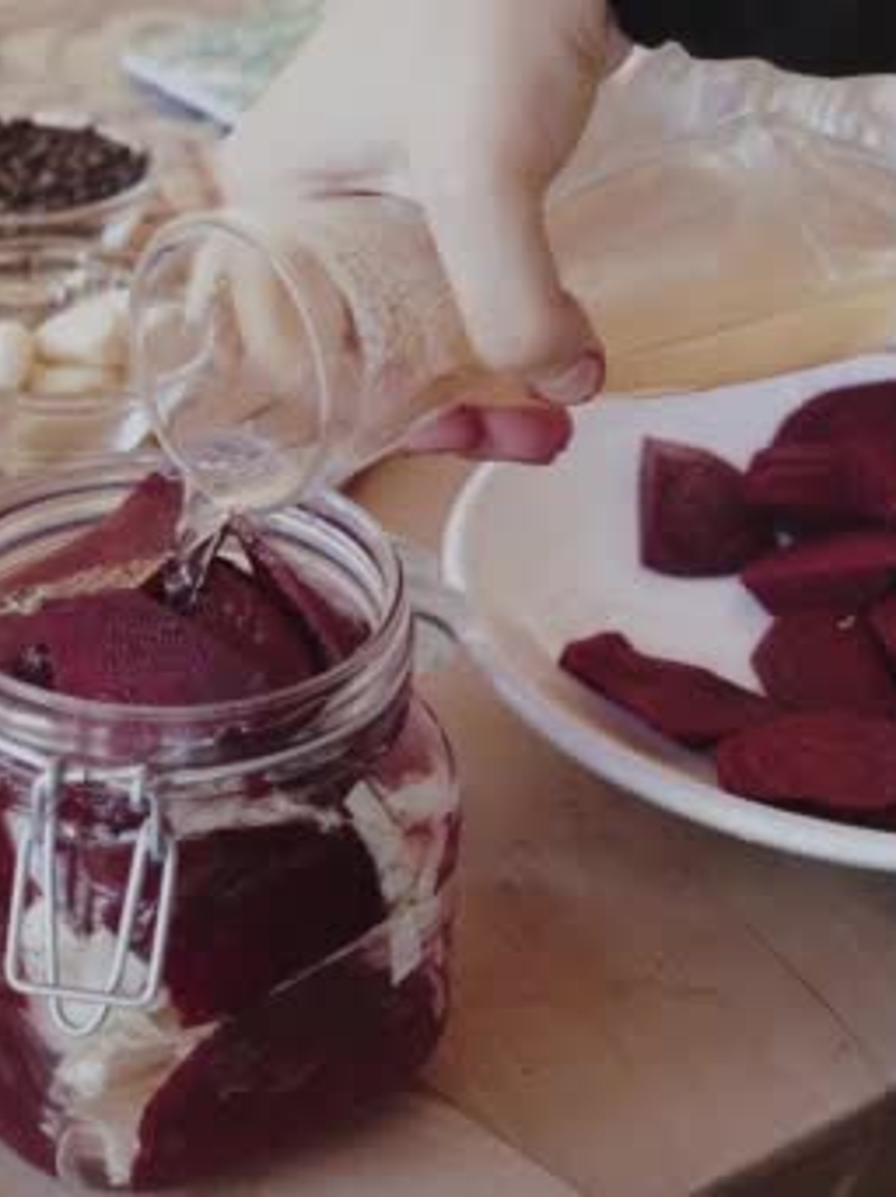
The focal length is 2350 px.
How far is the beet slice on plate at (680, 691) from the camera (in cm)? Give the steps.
Opposite edges: (566, 646), (745, 728)
True size ≈ 6.2 cm
Size in the image = √((745 − 566)² + (728 − 646)²) = 197 px
Distance = focal length × true size ÷ size in the image = 2350 × 6.2 ÷ 197 = 74.0 cm
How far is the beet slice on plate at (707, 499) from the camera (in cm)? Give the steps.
Opposite edges: (697, 445), (697, 578)
True size ≈ 4.8 cm
Size in the image = 578 − 445 = 133 px
Distance = focal length × true size ÷ size in the image = 2350 × 4.8 ÷ 133 = 84.8 cm
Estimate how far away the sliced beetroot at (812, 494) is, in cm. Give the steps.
Opposite edges: (745, 491), (857, 491)
True size ≈ 4.0 cm
Size in the image = 857 − 745 = 112 px
Distance = focal length × true size ÷ size in the image = 2350 × 4.0 ÷ 112 = 83.9 cm
